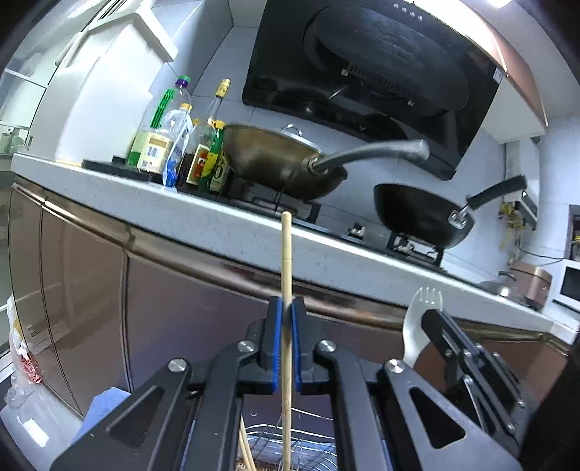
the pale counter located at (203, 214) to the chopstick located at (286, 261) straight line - 4.7 inches
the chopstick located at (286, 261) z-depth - 5.1 inches
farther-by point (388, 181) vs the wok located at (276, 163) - 13.4 inches
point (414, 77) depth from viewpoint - 16.0 inches
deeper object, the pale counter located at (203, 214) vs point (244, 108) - Point (244, 108)
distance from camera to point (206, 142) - 20.6 inches
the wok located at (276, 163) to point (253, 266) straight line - 10.9 inches
